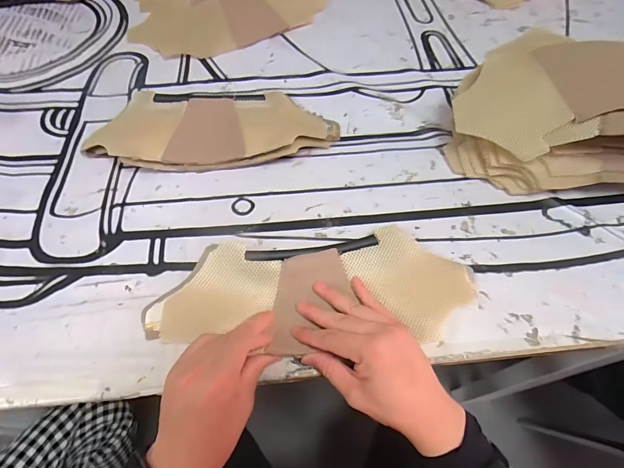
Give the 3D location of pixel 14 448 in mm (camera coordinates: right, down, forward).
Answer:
(-473, 343, 572)

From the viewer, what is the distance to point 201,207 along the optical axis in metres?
0.479

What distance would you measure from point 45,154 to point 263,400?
0.684m

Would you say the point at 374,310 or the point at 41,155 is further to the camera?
the point at 41,155

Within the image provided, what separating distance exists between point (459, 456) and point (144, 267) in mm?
382

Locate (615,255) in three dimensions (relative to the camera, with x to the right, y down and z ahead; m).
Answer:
(0.377, 0.027, 0.446)

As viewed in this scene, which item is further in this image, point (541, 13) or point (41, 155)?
point (541, 13)

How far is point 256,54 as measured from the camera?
64.5 centimetres

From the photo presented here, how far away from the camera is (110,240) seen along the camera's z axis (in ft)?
1.485

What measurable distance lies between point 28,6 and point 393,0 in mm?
737

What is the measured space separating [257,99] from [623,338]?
1.820 feet

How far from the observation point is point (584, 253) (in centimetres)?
44.7

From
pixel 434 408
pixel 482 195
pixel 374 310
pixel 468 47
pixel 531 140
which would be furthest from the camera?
pixel 468 47

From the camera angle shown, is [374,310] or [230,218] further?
[230,218]

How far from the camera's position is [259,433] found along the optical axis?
853 mm

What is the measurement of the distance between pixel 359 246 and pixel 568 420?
0.784m

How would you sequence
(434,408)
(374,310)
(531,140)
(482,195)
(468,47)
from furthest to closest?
(468,47), (482,195), (531,140), (374,310), (434,408)

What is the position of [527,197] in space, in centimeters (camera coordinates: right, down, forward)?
(29.3, -5.0, 48.9)

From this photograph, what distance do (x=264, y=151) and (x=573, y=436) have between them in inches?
37.49

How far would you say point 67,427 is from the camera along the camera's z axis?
1.986ft

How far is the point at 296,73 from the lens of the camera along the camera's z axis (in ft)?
2.037

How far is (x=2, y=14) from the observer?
70.5cm

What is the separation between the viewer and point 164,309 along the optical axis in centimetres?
39.7
